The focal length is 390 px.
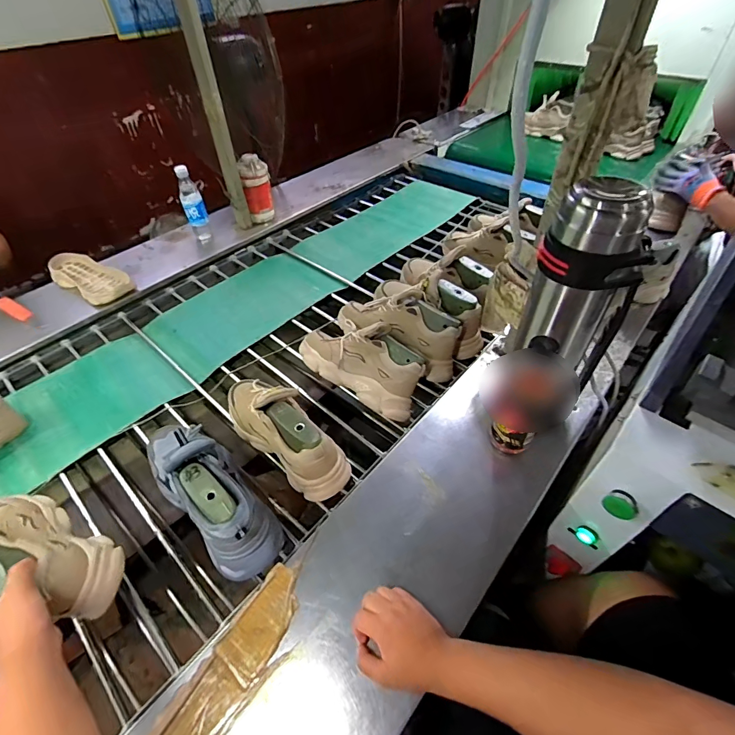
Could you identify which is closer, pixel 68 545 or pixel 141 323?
pixel 68 545

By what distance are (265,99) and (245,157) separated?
1.099 feet

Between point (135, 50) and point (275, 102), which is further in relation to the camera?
point (135, 50)

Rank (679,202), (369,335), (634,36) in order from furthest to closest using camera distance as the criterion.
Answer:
1. (679,202)
2. (369,335)
3. (634,36)

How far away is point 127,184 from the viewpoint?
2.17 m

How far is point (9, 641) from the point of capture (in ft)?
1.31

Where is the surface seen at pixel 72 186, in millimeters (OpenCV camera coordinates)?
(-1522, -935, 2015)

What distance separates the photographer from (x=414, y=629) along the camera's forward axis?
467 mm

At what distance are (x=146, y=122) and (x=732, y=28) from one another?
2603mm

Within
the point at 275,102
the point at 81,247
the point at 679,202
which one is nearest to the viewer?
the point at 679,202

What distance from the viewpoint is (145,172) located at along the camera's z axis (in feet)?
7.21

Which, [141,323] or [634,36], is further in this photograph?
[141,323]

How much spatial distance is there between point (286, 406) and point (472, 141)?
1.96 m

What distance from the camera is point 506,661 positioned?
1.359 ft

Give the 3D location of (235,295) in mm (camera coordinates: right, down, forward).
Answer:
(-362, -196, 1068)

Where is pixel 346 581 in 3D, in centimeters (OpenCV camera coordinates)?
(-3.0, 29.9, 54.6)

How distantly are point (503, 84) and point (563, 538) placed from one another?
2185 mm

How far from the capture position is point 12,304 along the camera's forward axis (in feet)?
3.30

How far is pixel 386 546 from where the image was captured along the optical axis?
583 millimetres

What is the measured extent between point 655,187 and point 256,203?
4.091 ft

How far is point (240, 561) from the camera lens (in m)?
0.55

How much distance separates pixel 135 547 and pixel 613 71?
1.24 meters

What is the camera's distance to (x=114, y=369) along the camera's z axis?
0.91 m
